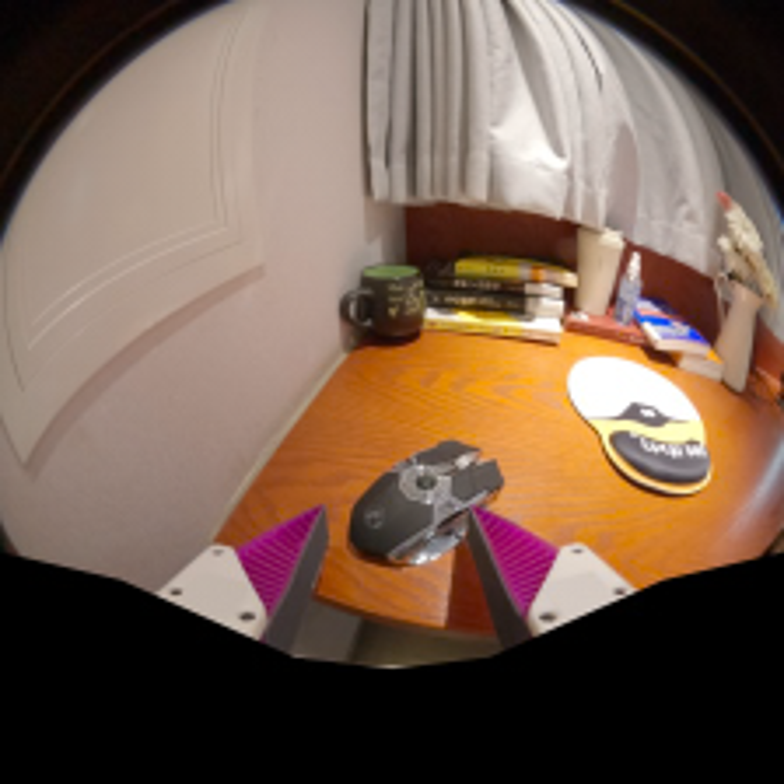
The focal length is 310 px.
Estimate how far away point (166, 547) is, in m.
0.147
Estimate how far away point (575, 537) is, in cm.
18.2
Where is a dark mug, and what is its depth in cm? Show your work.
Location: (386, 299)
Edge pixels: (341, 302), (421, 302)
Size in the image = 421 - 341 = 80 px
Physical size ~ 10.5 cm
Distance = focal length * physical size / size in the image = 310 * 10.5 / 80 = 40.7 cm
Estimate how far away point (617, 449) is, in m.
0.231
